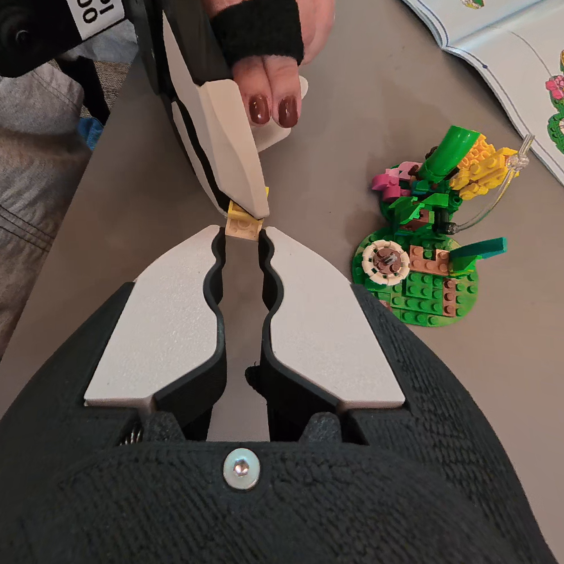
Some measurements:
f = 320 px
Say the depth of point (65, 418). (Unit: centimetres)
Looks like 5.9 centimetres.
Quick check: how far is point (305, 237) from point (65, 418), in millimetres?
178 millimetres or so.
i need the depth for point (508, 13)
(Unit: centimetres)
I'd estimate 25.6 centimetres.
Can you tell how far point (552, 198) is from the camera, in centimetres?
It's 23.7 centimetres away.
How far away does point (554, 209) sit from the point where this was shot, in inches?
Point (554, 209) sits about 9.3 inches away.
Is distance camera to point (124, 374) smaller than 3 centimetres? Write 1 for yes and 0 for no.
0
